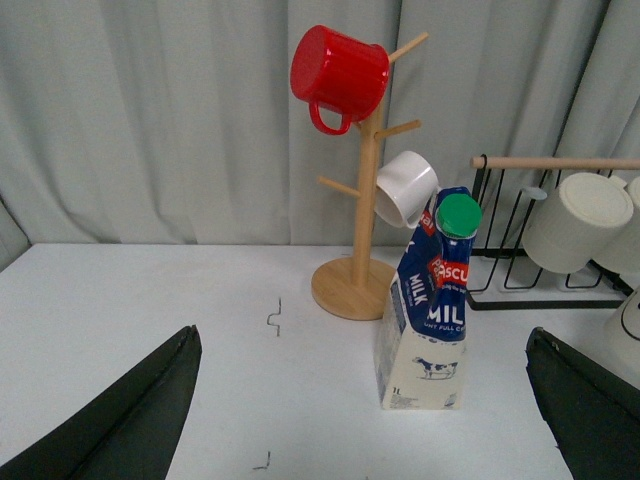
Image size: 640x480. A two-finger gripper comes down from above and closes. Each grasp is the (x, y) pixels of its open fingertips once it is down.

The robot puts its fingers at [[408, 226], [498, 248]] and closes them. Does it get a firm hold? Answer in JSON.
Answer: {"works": true}

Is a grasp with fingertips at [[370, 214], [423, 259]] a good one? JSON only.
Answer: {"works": false, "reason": "slips"}

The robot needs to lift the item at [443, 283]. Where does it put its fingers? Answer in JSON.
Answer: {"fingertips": [[418, 211], [476, 258]]}

